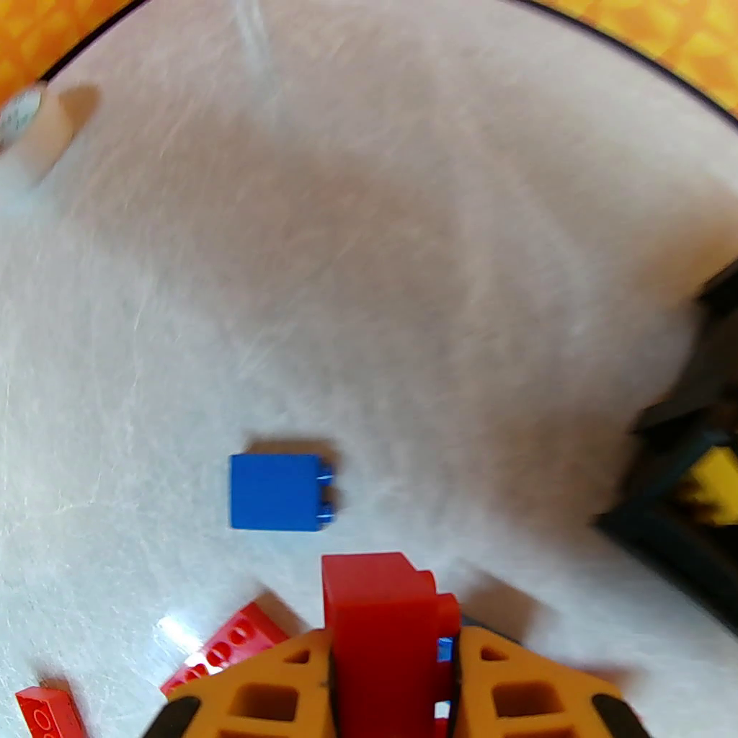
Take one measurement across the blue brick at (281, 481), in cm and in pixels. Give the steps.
Actual size ≈ 3.1 cm
Edges: (281, 454), (281, 530)
Size in pixels = 530 - 454 = 76 px
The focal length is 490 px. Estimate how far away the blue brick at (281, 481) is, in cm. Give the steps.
Depth = focal length · actual size / size in pixels = 490 · 3.1 / 76 = 20.0 cm
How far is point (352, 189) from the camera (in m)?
0.24
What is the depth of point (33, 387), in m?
0.22
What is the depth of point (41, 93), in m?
0.22
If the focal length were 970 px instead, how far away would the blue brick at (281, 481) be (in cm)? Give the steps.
Depth = focal length · actual size / size in pixels = 970 · 3.1 / 76 = 39.6 cm
